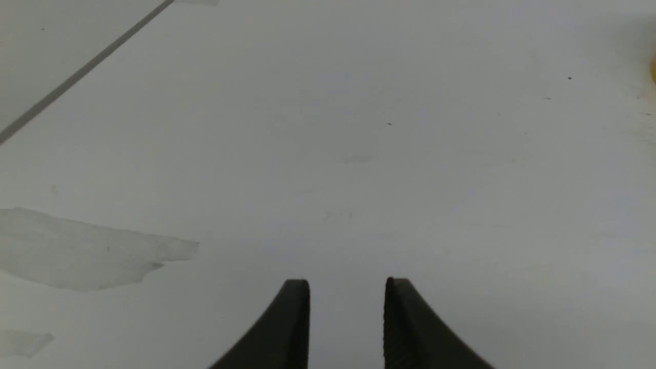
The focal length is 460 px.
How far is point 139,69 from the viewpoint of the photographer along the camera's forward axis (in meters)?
0.429

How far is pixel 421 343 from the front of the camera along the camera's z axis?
0.084m

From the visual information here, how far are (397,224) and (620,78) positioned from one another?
0.970 ft

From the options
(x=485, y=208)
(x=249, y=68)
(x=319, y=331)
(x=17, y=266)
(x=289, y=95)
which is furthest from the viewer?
(x=249, y=68)

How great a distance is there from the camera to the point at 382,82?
0.421 meters

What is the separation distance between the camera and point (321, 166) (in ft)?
1.101

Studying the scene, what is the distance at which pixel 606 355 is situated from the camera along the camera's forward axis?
9.29 inches

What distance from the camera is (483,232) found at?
29.4 centimetres

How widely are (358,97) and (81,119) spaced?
0.227m

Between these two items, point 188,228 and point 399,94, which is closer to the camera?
point 188,228

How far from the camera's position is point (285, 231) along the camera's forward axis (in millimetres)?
291

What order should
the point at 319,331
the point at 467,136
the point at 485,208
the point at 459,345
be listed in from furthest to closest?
the point at 467,136 → the point at 485,208 → the point at 319,331 → the point at 459,345

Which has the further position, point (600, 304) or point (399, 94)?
point (399, 94)

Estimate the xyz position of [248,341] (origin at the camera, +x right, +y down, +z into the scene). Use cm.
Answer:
(-1.5, 2.8, 8.5)

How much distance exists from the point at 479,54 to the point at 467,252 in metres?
0.260

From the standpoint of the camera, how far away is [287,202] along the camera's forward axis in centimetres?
30.9

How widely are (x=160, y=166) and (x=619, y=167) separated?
335 mm

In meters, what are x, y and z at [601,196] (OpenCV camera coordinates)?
(0.186, 0.004, 0.320)

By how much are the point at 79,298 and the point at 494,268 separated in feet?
0.771

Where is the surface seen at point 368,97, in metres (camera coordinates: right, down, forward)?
(0.033, -0.081, 0.402)

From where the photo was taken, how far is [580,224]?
0.301m

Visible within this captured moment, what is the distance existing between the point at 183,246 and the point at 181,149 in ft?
0.312

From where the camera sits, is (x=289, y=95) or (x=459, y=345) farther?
(x=289, y=95)
